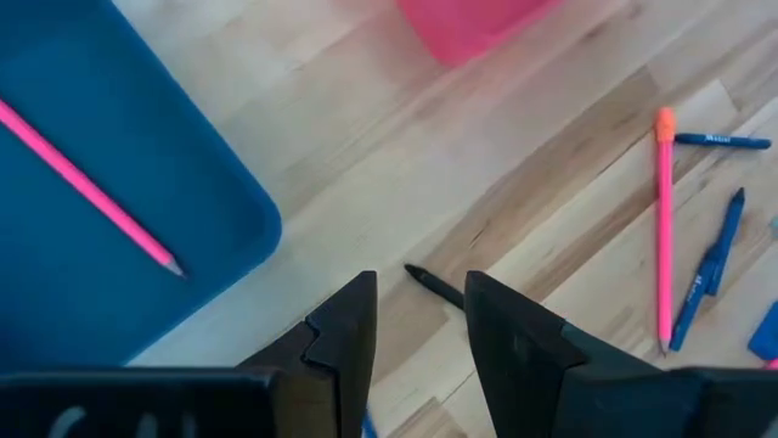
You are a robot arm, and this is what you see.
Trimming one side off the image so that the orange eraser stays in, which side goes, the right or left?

Left.

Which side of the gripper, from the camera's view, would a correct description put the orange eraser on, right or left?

Right.

